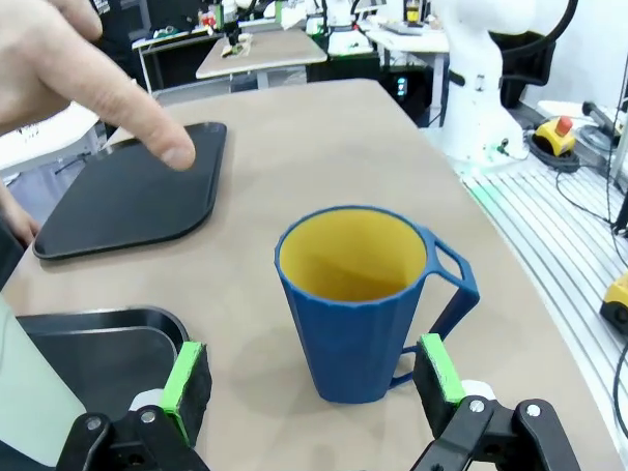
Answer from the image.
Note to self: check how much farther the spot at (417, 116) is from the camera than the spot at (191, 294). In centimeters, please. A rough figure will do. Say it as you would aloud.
Two hundred thirty-one centimetres
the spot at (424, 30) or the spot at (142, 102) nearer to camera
The spot at (142, 102)
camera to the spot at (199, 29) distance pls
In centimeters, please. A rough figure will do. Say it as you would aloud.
Three hundred seventy-two centimetres
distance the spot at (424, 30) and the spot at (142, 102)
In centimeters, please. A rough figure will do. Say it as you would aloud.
Two hundred forty-four centimetres
